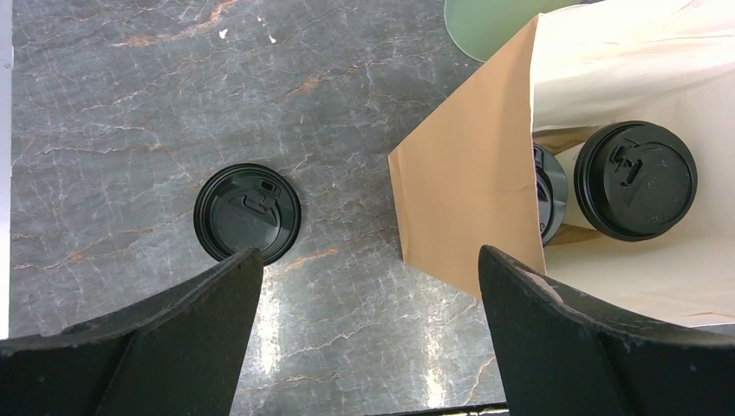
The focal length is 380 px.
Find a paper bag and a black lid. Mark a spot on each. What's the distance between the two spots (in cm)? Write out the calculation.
Paper bag: pixel (611, 61), depth ≈ 18.0 cm
Black lid: pixel (246, 207), depth ≈ 33.7 cm
Difference in the image plane ≈ 24.0 cm
Depth difference = 33.7 − 18.0 = 15.7 cm
Total distance = √(difference in the image plane² + depth difference²) = √(24.0² + 15.7²) = 28.7 cm
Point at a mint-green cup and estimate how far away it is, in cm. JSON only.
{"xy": [483, 22], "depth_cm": 37.1}
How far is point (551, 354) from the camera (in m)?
0.09
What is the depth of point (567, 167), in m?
0.29
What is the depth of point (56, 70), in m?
0.34
